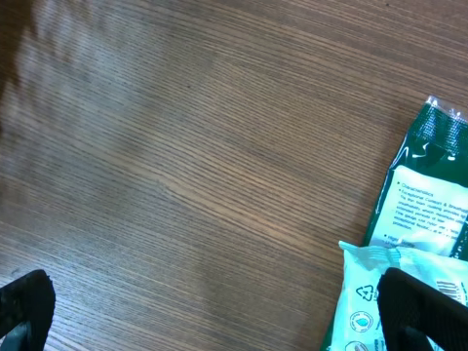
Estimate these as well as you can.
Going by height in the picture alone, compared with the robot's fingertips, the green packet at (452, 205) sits higher.
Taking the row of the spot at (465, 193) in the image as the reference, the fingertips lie below it.
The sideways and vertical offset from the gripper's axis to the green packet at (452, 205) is 14.9 cm right and 3.2 cm down.
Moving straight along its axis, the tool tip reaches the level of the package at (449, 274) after 7.0 cm.
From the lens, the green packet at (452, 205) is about 19.9 cm away.
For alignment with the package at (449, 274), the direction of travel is right.
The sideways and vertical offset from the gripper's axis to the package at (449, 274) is 13.7 cm right and 6.1 cm down.
